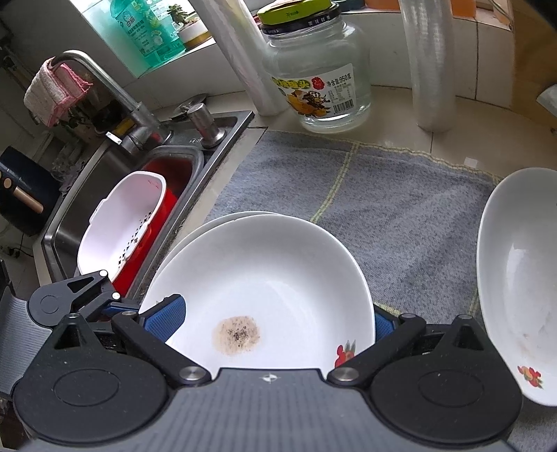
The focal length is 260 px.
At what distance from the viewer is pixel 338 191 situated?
227 mm

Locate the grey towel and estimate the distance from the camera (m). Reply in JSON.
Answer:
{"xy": [400, 209], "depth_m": 0.192}

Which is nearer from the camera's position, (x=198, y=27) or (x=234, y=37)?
(x=234, y=37)

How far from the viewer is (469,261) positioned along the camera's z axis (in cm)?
15.1

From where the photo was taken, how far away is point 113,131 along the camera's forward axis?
0.596 meters

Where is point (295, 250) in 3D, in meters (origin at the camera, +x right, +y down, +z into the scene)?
(0.015, 0.007, 0.148)

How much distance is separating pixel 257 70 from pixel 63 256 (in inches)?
25.36

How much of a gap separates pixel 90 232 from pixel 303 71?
1.418 feet

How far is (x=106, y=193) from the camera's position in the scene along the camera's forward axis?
0.693 m

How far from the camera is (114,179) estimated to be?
701 millimetres

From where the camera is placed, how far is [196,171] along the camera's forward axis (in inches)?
13.17

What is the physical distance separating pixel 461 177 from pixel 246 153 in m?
0.242

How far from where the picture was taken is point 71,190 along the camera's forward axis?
63.1cm

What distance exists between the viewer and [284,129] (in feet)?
0.995

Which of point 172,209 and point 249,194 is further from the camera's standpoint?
point 172,209

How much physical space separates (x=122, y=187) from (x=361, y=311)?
1.507 feet

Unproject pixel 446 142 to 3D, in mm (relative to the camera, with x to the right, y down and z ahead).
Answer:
(179, -96, 203)
